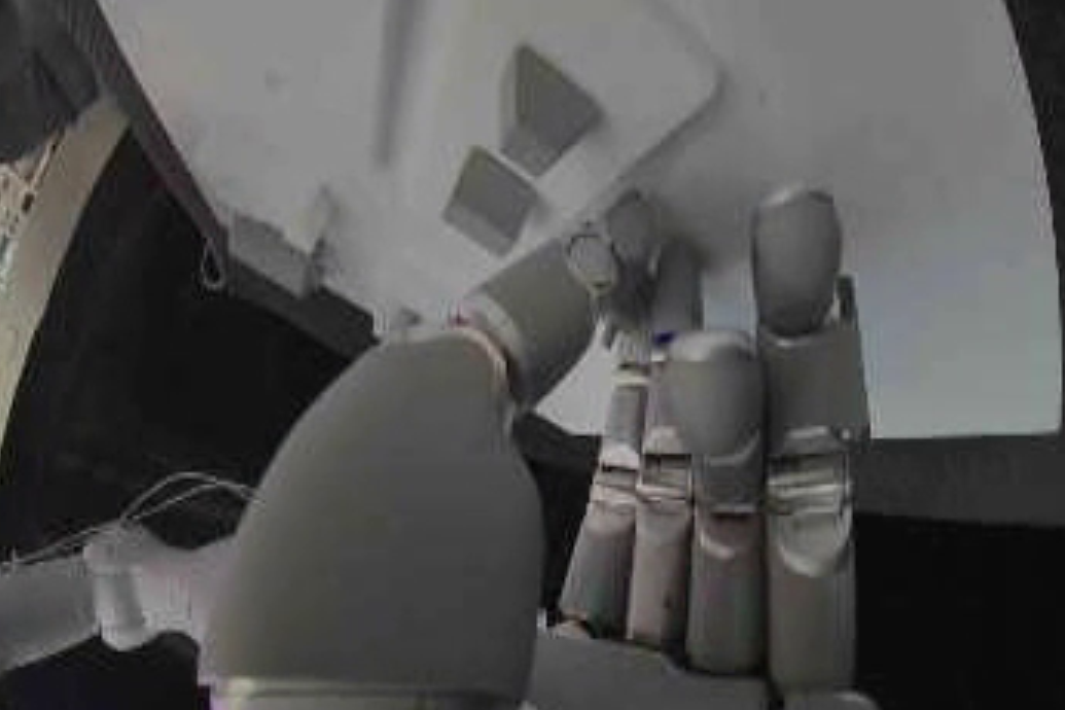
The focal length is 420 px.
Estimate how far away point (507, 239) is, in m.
0.112
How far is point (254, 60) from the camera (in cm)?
10.5
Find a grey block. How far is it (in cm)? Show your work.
Location: (489, 205)
Opposite edges: (458, 183), (524, 223)
Size in the image = sqrt((524 - 458)^2 + (223 - 183)^2) = 77 px
True size: about 2.0 cm
Depth = focal length * true size / size in the image = 420 * 2.0 / 77 = 10.9 cm
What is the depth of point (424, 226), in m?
0.178
